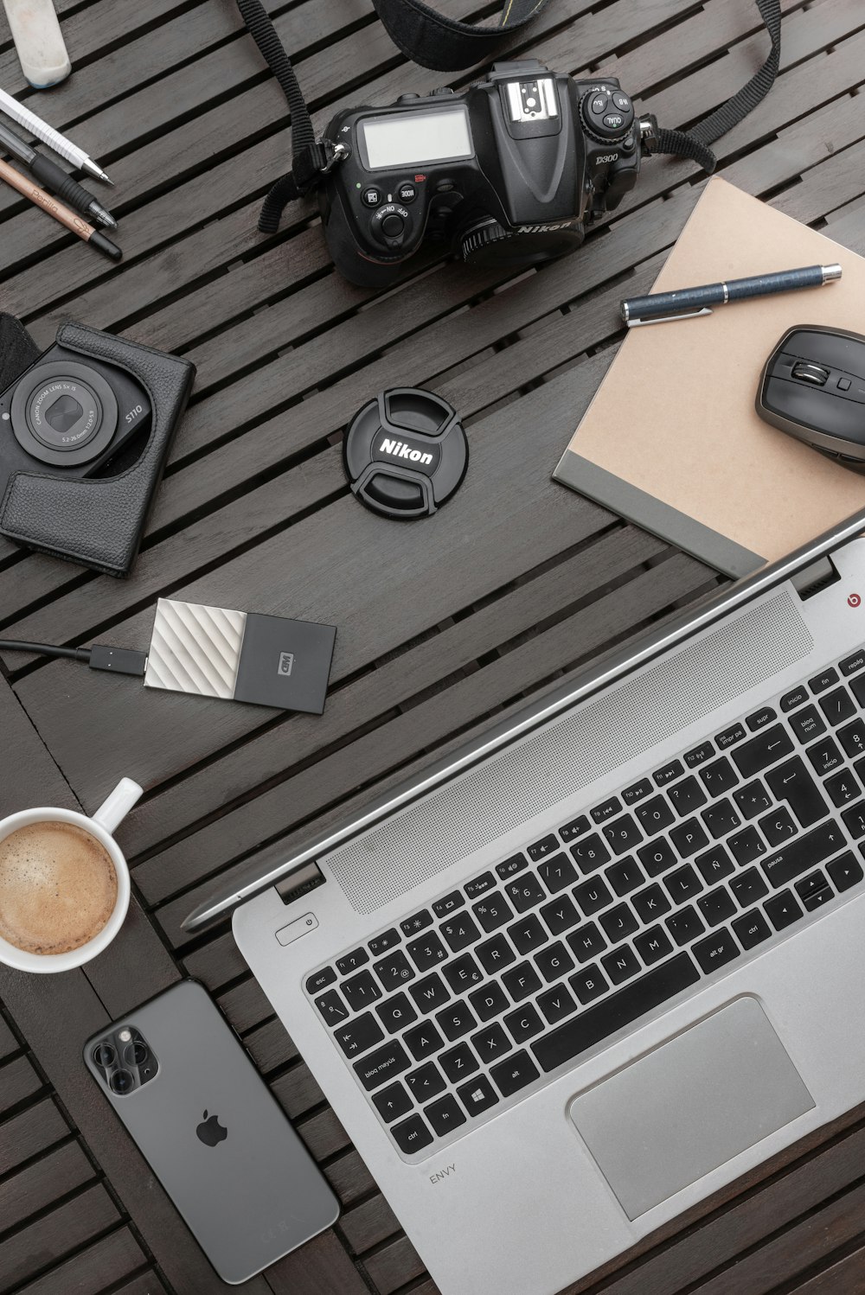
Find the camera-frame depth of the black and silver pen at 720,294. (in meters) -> 0.623 m.
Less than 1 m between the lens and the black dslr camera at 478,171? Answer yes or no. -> Yes.
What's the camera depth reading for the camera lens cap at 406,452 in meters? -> 0.621 m.
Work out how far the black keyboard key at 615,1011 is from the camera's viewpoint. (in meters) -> 0.584 m.
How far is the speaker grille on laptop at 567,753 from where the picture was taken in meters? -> 0.586 m.
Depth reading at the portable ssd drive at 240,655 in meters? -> 0.618 m.
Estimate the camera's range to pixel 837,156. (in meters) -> 0.638 m.
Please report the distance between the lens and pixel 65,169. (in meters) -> 0.627 m.
